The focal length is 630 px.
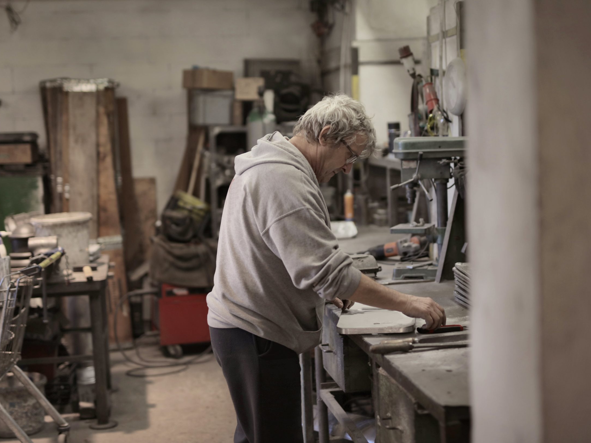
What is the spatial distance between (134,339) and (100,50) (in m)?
2.38

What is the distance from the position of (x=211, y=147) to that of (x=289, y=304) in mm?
3232

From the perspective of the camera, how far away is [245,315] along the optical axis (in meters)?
1.74

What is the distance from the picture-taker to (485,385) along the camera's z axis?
1.15m

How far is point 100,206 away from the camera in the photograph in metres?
4.84

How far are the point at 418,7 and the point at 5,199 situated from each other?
332 cm

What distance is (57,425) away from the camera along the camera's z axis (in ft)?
10.2

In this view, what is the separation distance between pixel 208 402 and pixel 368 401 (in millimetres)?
1029

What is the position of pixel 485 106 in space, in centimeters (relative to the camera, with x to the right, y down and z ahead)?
(34, -20, 111)

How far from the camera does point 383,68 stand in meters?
4.53

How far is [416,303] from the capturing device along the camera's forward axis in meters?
1.73

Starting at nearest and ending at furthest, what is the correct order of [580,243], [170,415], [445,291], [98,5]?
[580,243]
[445,291]
[170,415]
[98,5]

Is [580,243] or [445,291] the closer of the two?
[580,243]

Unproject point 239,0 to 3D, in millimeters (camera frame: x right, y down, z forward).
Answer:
(-471, -1870, 5314)

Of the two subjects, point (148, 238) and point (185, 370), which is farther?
point (148, 238)

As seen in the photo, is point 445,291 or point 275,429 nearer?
point 275,429

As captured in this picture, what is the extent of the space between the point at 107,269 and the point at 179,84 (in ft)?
7.49

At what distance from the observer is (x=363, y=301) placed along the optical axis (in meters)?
1.69

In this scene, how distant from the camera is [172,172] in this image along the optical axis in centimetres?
537

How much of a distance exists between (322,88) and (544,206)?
461 centimetres

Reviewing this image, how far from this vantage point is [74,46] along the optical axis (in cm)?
514

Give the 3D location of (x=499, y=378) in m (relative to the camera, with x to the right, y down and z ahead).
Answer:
(0.36, 0.28, 1.10)

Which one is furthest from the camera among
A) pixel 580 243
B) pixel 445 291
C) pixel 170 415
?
pixel 170 415
